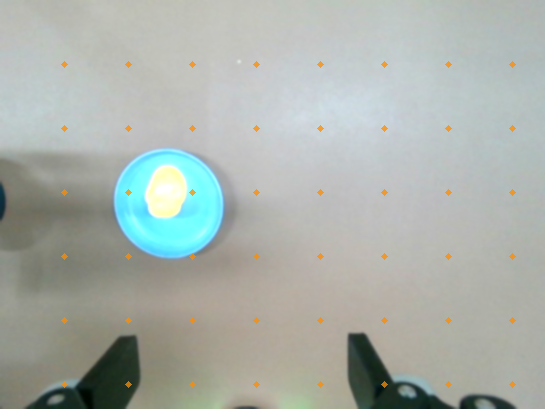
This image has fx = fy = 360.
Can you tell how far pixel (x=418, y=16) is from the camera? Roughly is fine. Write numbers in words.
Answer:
Sixty-one centimetres
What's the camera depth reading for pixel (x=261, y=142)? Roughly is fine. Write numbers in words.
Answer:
Sixty-four centimetres
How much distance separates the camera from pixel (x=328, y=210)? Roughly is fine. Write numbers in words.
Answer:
Sixty-six centimetres
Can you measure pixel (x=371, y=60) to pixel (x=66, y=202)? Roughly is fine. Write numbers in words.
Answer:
Sixty-one centimetres
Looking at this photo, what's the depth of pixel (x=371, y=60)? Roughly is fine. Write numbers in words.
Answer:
Sixty-two centimetres
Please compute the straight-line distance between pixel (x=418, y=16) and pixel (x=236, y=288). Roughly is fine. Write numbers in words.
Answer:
Fifty-eight centimetres
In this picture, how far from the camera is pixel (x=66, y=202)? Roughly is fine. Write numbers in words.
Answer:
Sixty-six centimetres
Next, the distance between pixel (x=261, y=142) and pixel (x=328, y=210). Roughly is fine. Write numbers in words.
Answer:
Seventeen centimetres
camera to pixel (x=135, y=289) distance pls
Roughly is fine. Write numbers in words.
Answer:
Sixty-eight centimetres
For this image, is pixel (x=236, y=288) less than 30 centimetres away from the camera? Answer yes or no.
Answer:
No
